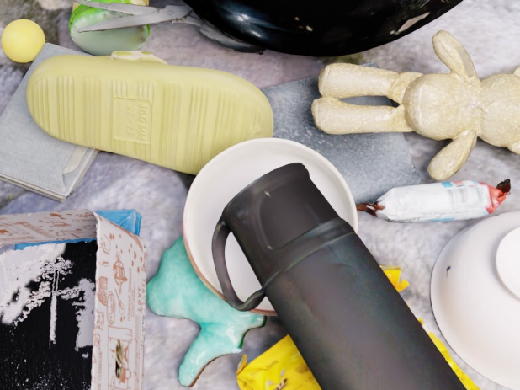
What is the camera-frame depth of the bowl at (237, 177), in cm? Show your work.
Edges: (191, 263), (340, 171)
Physical size across the line of sight ≈ 11.8 cm
Size in pixels = √((340 - 191)² + (263 - 171)²) = 175 px
Focal length ≈ 770 px
Depth = focal length · physical size / size in pixels = 770 · 11.8 / 175 = 51.9 cm
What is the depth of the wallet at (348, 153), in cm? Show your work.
Edges: (277, 84), (402, 186)
Physical size across the line of sight ≈ 12.3 cm
Size in pixels = √((402 - 277)² + (186 - 84)²) = 161 px
Depth = focal length · physical size / size in pixels = 770 · 12.3 / 161 = 58.8 cm
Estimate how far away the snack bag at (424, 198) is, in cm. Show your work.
Edges: (356, 205), (506, 197)
Physical size across the line of sight ≈ 10.2 cm
Size in pixels = √((506 - 356)² + (205 - 197)²) = 150 px
Depth = focal length · physical size / size in pixels = 770 · 10.2 / 150 = 52.4 cm
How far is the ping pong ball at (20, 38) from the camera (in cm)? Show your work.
Edges: (0, 41), (45, 41)
Physical size across the line of sight ≈ 4.2 cm
Size in pixels = 45 - 0 = 45 px
Depth = focal length · physical size / size in pixels = 770 · 4.2 / 45 = 71.9 cm
